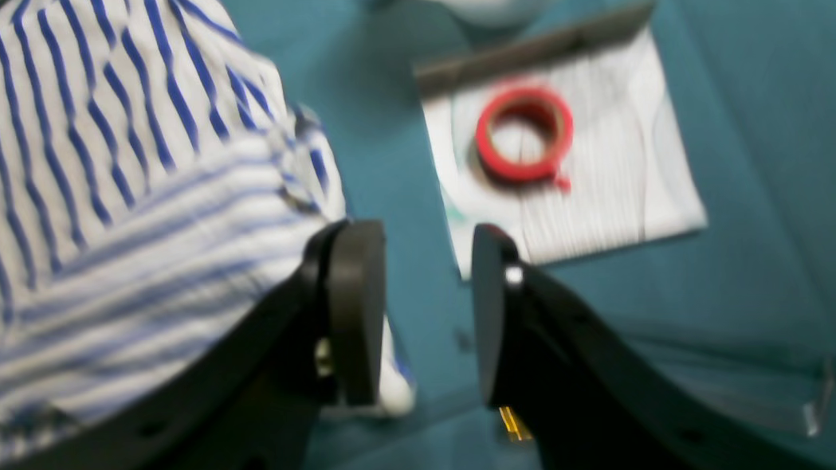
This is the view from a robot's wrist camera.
Give your best guess for how wide the white sheet is. -> about 0.122 meters
Along the viewing direction, how far away is the red tape roll? -> about 0.222 meters
Say the depth of the white sheet. -> about 0.220 meters
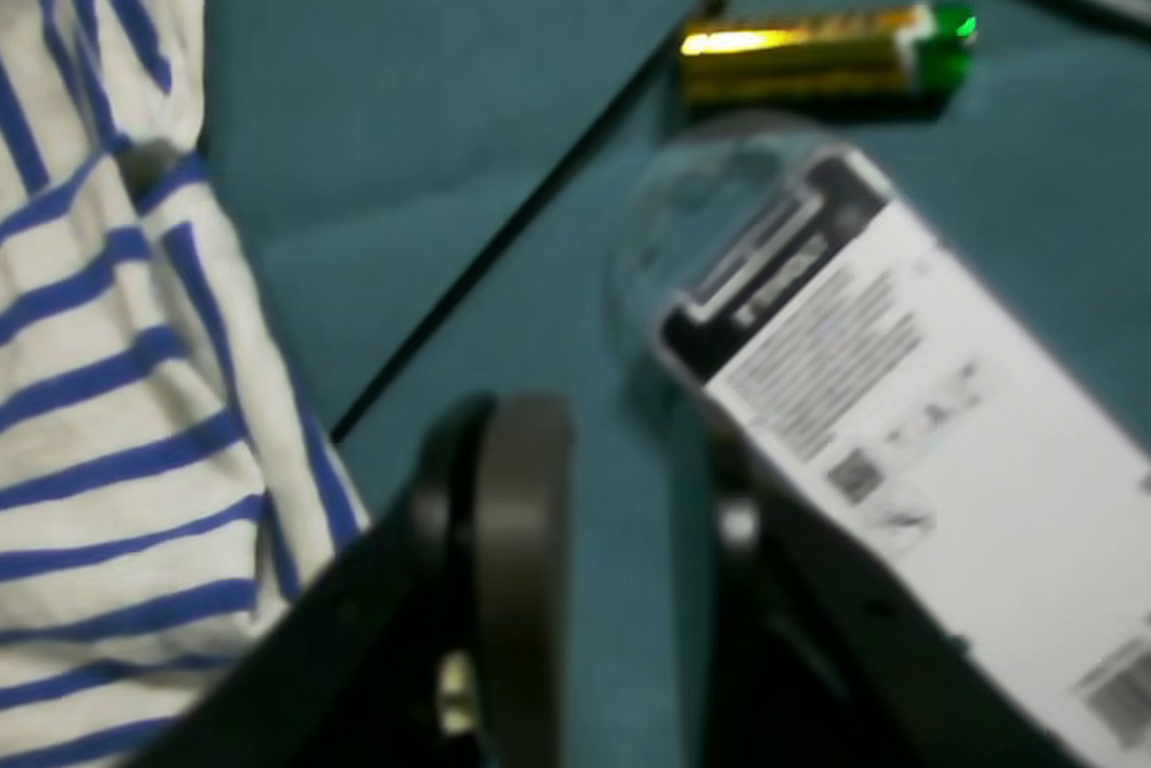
Along the viewing direction, how far away is the battery? -> about 0.163 meters
